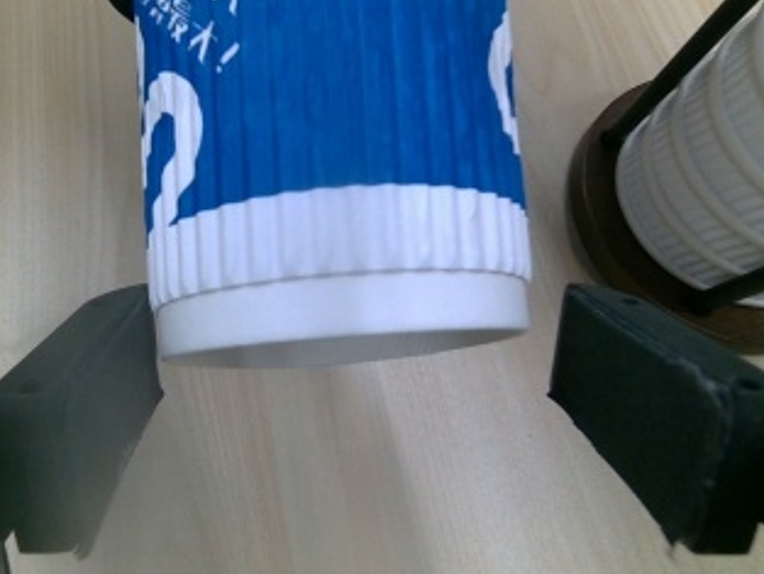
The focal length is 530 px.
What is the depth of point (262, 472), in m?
0.166
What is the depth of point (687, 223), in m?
0.159
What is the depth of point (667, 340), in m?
0.075
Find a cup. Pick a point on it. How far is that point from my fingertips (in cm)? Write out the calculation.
Where the fingertips would meet: pixel (348, 311), depth ≈ 11.2 cm
Cup: pixel (338, 250), depth ≈ 6.1 cm
Forward = object depth - fingertip depth = 6.1 - 11.2 = -5.1 cm
Right of the fingertips ≈ -0.5 cm
Down from the fingertips ≈ -1.0 cm
Distance = √(forward² + right² + down²) = √((-5.1)² + (-0.5)² + (-1.0)²) = 5.2 cm
